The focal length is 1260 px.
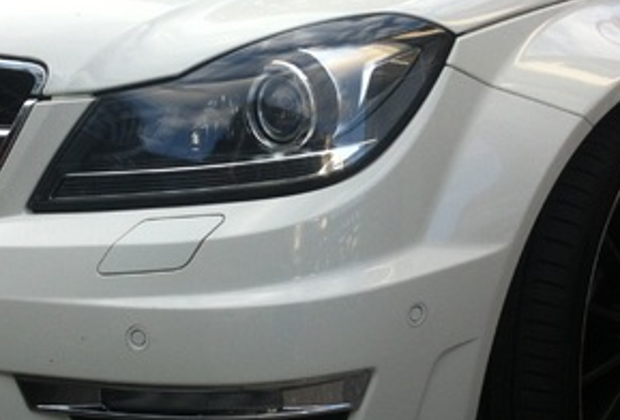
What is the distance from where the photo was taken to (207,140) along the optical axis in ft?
6.27

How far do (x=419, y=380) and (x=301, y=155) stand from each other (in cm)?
38

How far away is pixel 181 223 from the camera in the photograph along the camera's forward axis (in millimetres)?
1848

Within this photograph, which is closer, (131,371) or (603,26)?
(131,371)

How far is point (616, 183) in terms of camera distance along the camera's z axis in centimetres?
217

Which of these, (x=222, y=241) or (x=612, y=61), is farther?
(x=612, y=61)

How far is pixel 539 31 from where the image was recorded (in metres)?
2.12

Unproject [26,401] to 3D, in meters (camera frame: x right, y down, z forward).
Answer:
(-0.43, 0.29, 1.94)

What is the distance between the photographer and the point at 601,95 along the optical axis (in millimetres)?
2124

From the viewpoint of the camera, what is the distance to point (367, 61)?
1.93 metres

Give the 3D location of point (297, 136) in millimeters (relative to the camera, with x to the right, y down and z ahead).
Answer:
(-19, -112, 1891)

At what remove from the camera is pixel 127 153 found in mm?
1926

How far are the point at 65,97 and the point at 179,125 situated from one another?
188mm

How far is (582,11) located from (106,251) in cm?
96

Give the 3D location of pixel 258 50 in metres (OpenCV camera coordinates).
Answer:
(-0.08, -0.25, 1.94)

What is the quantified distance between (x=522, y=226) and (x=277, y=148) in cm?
42

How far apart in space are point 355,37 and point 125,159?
40 centimetres

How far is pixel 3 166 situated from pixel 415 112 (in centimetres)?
64

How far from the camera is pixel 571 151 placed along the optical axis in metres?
2.08

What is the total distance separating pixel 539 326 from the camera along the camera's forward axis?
2069mm
